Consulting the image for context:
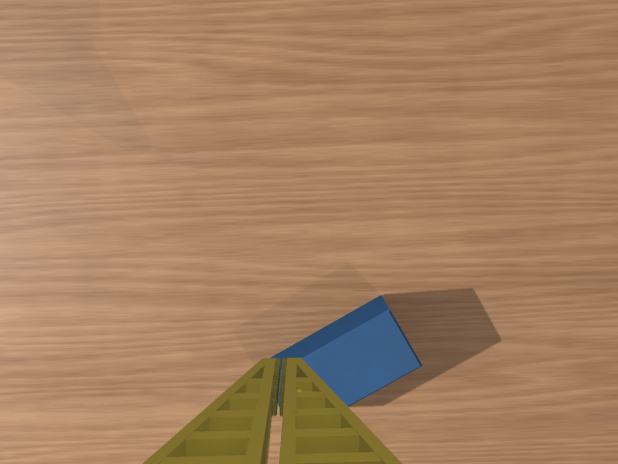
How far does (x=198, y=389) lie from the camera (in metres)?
0.286

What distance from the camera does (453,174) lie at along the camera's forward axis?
0.887ft

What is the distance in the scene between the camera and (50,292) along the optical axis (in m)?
0.278

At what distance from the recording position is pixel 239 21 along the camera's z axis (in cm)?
26.0

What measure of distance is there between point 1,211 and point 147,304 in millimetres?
97

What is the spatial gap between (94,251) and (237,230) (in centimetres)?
8.3

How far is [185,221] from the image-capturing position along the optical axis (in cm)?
27.3

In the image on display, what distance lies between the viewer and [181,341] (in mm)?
282

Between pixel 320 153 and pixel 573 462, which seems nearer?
pixel 320 153

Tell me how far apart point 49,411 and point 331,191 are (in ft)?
0.698

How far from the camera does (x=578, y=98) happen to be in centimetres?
26.5

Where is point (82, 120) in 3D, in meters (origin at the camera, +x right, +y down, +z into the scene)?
(-0.125, -0.062, 0.266)

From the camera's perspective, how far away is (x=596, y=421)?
11.39 inches

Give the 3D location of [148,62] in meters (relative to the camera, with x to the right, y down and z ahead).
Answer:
(-0.088, -0.093, 0.262)

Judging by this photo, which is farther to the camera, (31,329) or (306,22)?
(31,329)

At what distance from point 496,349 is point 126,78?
0.262 metres

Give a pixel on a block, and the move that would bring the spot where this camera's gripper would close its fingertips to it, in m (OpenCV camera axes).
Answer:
[357,352], offset (0.035, 0.018, 0.088)
